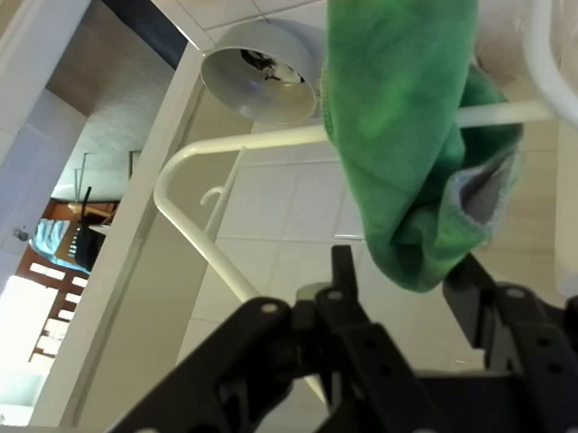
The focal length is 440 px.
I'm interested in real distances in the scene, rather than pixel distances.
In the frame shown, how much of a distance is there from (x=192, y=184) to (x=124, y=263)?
0.159 metres

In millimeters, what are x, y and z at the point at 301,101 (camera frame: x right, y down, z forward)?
(18, -156, 602)

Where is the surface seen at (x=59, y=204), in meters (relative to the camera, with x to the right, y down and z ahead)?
(-2.302, -0.124, 4.649)

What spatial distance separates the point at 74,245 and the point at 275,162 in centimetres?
410.0

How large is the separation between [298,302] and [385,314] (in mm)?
347

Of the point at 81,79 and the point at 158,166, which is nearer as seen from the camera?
the point at 158,166

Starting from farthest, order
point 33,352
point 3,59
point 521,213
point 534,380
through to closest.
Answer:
point 33,352 → point 3,59 → point 521,213 → point 534,380

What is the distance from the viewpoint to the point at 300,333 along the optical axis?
0.117 metres

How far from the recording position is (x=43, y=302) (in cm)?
483.9

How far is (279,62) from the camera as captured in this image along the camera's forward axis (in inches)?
22.95

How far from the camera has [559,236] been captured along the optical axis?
0.292 m

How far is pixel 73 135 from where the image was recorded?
3.238 m

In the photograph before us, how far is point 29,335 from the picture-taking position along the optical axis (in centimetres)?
467.7

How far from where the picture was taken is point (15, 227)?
2915 millimetres

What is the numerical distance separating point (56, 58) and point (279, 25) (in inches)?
60.59

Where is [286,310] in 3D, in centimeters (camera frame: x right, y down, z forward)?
(-0.1, 2.5, 11.9)

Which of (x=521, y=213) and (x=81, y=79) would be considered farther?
(x=81, y=79)

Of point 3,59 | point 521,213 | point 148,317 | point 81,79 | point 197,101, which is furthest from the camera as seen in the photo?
point 81,79

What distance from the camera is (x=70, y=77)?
114.79 inches

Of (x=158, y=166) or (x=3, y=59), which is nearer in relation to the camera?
(x=158, y=166)

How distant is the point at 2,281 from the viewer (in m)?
2.853

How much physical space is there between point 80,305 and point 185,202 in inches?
8.72

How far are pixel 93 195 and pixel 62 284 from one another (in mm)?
1130
